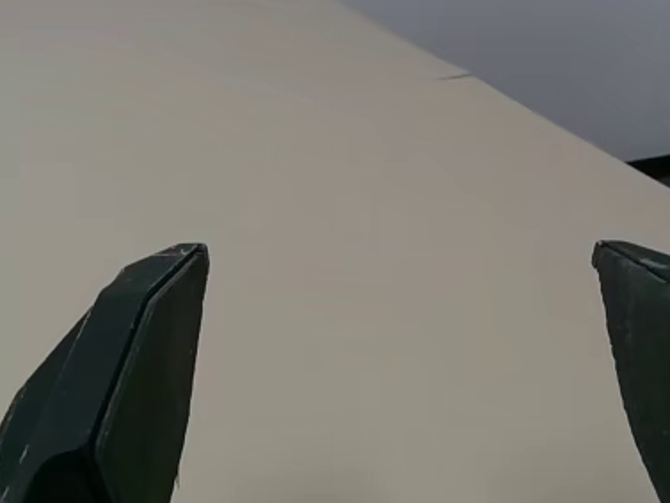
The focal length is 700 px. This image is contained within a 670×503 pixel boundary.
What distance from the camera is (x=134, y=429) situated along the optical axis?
0.087 meters

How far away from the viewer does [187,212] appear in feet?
1.094

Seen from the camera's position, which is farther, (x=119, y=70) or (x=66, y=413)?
(x=119, y=70)

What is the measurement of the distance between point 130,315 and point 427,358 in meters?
0.167

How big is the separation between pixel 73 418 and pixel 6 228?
26.4cm

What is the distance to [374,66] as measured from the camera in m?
0.559

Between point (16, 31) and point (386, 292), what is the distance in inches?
19.33

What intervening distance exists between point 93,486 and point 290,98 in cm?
42.3

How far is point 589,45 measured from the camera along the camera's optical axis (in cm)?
140.1

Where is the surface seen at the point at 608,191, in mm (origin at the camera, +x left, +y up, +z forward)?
(-148, 33, 374)

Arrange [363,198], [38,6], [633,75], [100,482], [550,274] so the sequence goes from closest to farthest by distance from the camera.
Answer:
1. [100,482]
2. [550,274]
3. [363,198]
4. [38,6]
5. [633,75]

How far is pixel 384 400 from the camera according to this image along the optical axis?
229 millimetres

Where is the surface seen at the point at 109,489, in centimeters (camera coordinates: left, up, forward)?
(2.5, -2.7, 8.0)

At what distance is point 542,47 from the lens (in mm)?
1353

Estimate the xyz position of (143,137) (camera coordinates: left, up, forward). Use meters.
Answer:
(0.113, 0.067, 0.412)

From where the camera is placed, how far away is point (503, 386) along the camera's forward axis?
23.6 centimetres

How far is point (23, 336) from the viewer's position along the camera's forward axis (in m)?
0.250

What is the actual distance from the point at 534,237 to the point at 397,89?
0.222 meters

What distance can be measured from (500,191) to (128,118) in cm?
23.3

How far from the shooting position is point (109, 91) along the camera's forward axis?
0.480 meters

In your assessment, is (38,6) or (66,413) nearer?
(66,413)

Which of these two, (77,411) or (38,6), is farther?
(38,6)

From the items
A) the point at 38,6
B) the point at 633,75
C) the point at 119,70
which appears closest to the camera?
the point at 119,70
